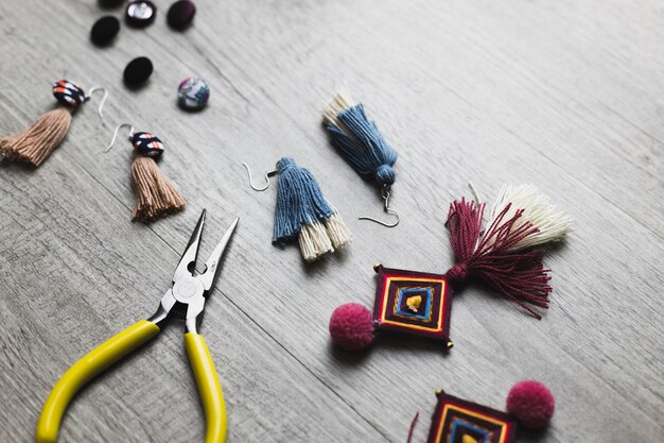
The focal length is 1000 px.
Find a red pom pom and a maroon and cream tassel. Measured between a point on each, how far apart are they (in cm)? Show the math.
Red pom pom: at (351, 326), depth: about 40.3 cm
Maroon and cream tassel: at (507, 244), depth: about 42.7 cm
Difference in the image plane: about 7.4 cm
Depth difference = 42.7 - 40.3 = 2.4 cm
Distance = sqrt(difference in the image plane^2 + depth difference^2) = sqrt(7.4^2 + 2.4^2) = 7.8 cm
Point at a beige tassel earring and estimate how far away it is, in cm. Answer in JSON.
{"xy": [150, 179], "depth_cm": 44.2}
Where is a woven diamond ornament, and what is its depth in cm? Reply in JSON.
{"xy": [413, 303], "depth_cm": 41.4}
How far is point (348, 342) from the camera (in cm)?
40.3
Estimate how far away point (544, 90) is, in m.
0.48
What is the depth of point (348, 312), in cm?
40.5
